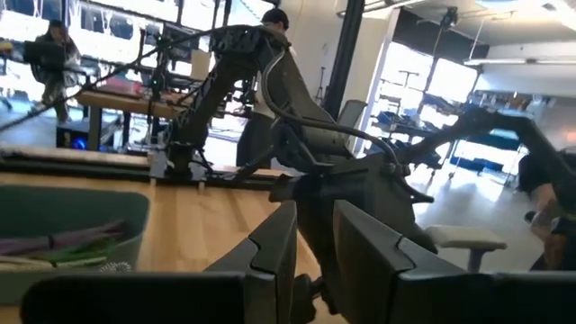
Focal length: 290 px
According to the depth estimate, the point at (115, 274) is 36 millimetres from the camera.
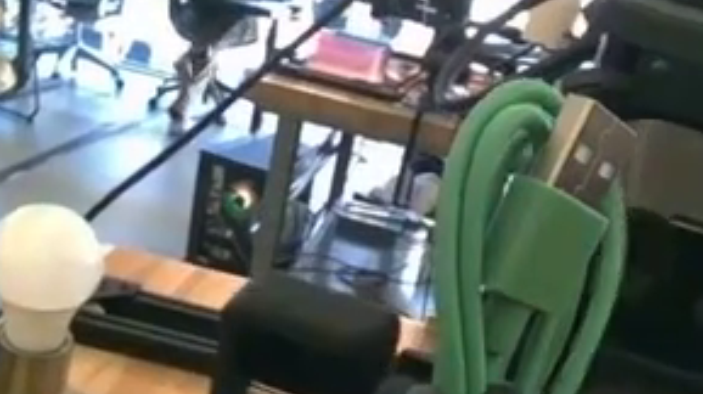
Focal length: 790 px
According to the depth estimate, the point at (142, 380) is 565 millimetres from the camera.
